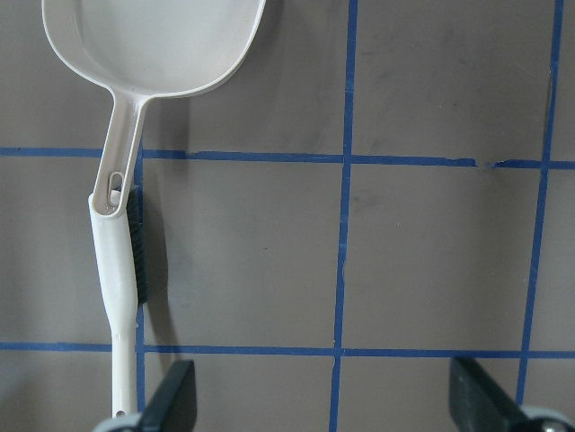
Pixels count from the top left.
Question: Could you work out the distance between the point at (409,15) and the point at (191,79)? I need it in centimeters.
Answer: 26

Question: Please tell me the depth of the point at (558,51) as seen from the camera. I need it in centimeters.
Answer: 48

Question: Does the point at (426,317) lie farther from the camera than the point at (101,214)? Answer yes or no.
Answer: yes

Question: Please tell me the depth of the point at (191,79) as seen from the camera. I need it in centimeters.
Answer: 47

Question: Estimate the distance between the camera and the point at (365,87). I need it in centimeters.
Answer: 48

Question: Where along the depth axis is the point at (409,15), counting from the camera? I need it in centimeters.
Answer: 47

